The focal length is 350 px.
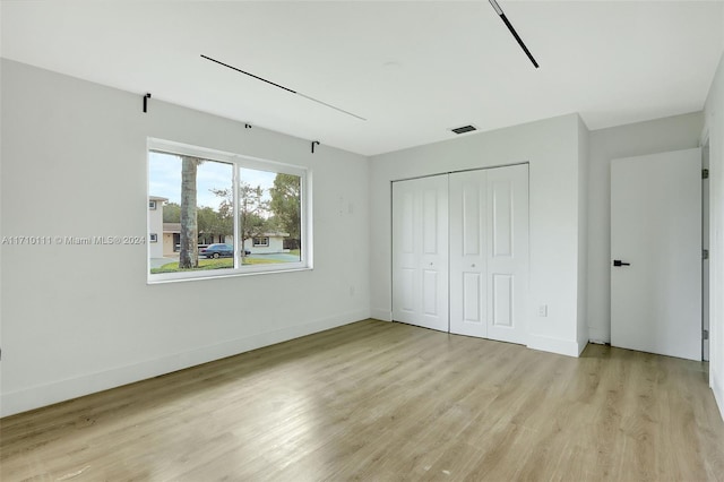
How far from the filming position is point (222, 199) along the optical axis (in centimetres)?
385

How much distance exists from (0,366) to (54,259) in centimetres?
79

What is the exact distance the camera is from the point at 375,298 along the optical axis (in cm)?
551

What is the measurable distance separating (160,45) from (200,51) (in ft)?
0.82

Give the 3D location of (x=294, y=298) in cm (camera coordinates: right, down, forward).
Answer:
(-86, 73, 443)

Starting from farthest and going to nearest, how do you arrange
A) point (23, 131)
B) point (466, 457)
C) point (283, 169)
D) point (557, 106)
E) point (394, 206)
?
point (394, 206) → point (283, 169) → point (557, 106) → point (23, 131) → point (466, 457)

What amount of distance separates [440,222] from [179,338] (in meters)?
3.39

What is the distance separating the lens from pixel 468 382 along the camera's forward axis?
3021 millimetres

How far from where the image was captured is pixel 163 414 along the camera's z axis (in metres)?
2.49

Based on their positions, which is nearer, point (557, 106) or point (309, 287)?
point (557, 106)

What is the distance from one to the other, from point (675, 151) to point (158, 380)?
18.1 feet

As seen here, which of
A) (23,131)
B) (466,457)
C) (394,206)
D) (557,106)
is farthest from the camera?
(394,206)

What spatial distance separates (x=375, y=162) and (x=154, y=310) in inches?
144

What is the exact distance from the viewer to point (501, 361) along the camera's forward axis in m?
3.54

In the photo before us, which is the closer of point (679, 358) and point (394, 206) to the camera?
point (679, 358)

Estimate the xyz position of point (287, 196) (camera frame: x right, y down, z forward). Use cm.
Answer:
(-97, -58, 454)

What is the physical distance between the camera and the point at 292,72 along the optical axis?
2.70 meters

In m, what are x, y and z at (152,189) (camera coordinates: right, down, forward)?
(-2.01, -0.49, 3.32)

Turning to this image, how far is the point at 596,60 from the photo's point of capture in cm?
253

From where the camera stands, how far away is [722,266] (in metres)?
2.40

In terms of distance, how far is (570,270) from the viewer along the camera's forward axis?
367cm

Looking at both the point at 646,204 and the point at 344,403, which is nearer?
the point at 344,403

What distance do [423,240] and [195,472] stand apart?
12.3 ft
